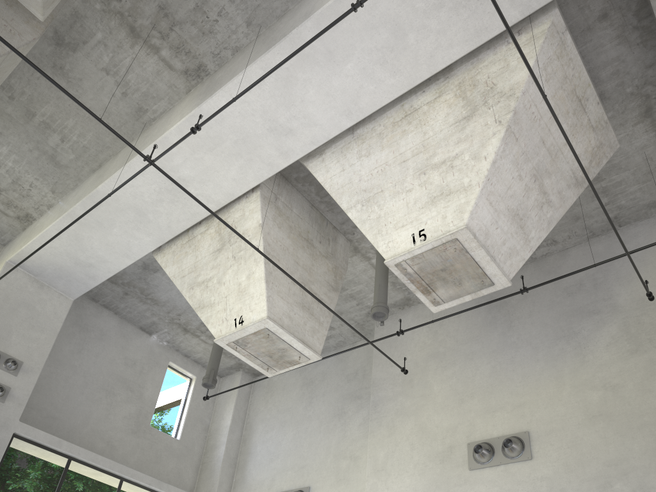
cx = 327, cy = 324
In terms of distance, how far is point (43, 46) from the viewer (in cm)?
780

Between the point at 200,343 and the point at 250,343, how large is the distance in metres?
5.71

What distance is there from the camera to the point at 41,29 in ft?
21.4

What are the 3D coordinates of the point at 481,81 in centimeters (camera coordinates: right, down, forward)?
(180, -284, 659)

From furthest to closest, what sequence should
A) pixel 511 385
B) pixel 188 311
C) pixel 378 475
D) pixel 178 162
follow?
pixel 188 311 > pixel 378 475 > pixel 511 385 > pixel 178 162

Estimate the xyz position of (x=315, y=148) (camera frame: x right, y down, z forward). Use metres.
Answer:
(-0.17, -2.45, 7.85)

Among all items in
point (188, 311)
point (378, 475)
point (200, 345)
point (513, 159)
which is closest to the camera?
point (513, 159)

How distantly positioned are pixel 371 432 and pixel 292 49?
266 inches

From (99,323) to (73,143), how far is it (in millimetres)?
4644

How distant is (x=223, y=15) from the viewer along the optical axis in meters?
7.23

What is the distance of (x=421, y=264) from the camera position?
22.2 feet

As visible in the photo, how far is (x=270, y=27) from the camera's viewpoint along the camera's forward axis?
7.26m

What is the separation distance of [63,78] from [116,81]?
2.62ft

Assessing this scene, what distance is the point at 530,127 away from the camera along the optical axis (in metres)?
6.44

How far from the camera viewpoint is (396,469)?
32.3 ft

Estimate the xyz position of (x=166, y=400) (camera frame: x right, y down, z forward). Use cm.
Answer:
(-1095, 515, 3823)

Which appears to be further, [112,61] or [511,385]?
[511,385]

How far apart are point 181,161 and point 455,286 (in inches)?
173

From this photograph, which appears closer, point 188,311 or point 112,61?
point 112,61

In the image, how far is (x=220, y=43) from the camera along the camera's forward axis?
7.53 meters

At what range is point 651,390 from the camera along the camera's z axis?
7.80 metres

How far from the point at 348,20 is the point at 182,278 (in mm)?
4788

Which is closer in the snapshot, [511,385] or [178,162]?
[178,162]
